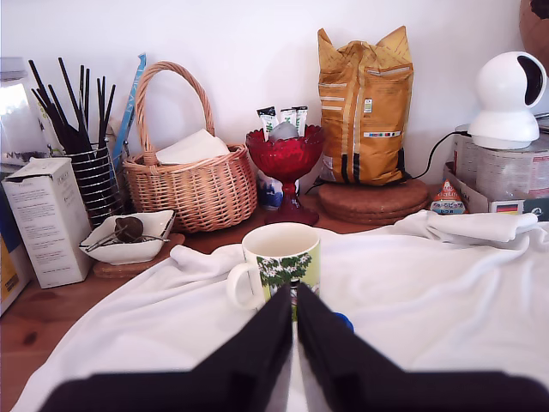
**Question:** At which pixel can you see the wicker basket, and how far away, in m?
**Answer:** column 192, row 184, 0.606 m

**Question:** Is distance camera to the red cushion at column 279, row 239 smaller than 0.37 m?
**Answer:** I can't tell, because I don't see any red cushion.

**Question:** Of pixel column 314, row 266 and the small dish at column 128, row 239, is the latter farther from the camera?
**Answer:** yes

